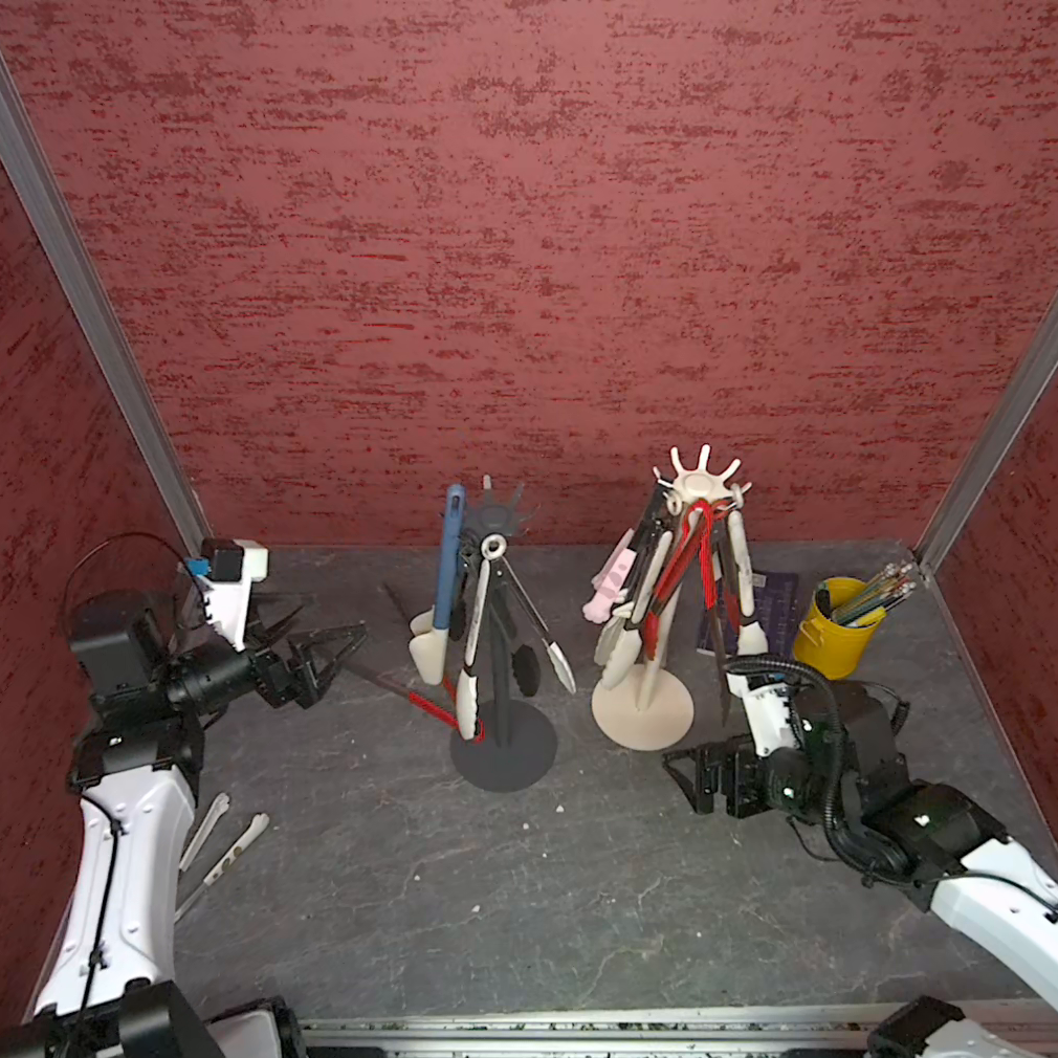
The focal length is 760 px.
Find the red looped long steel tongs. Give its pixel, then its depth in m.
(714, 512), 0.722 m
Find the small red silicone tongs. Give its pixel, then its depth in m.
(704, 510), 0.705 m
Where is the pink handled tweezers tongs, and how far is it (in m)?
(609, 587), 0.800 m
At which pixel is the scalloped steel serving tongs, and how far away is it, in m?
(620, 638), 0.822 m
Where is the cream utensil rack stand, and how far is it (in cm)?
(642, 709), 103.8 cm
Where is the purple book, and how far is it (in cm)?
(777, 599), 116.0 cm
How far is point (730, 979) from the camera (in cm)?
82.9
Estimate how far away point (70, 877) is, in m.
0.924
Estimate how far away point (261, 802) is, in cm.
95.2
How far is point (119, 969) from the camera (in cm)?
42.6
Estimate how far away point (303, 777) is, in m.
0.983
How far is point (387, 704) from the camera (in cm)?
105.1
